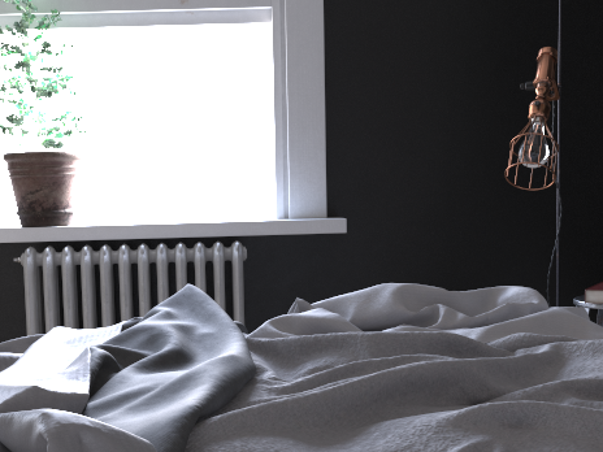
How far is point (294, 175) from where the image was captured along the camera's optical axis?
553 cm

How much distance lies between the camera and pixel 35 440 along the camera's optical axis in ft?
5.01

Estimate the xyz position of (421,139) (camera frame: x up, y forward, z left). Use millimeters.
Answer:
(413, 5714, -578)

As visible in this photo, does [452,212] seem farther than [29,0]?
Yes

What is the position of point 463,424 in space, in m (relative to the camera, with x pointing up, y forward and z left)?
(-0.31, 1.83, -0.26)

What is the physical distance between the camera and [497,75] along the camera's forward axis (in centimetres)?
574

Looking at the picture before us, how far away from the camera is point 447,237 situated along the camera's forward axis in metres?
5.74

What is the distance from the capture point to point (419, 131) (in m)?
5.71

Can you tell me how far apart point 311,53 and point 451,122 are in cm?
78

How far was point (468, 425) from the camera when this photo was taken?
1.83m

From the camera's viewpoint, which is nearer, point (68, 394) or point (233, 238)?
point (68, 394)

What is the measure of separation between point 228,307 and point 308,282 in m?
0.41

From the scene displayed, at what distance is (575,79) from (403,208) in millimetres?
1024

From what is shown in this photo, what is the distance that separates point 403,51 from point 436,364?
146 inches

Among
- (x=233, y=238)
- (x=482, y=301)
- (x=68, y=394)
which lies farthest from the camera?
(x=233, y=238)

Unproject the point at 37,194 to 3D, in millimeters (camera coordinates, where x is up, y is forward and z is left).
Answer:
(148, 5255, 1213)

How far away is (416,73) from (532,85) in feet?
4.08

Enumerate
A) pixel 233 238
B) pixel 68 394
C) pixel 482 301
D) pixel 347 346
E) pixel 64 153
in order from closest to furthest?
pixel 68 394 < pixel 347 346 < pixel 482 301 < pixel 64 153 < pixel 233 238

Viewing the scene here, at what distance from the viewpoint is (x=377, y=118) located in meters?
5.69

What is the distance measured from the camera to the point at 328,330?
9.28ft

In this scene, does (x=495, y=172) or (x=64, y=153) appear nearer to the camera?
(x=64, y=153)

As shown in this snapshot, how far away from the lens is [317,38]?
18.1ft

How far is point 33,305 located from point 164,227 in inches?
27.6
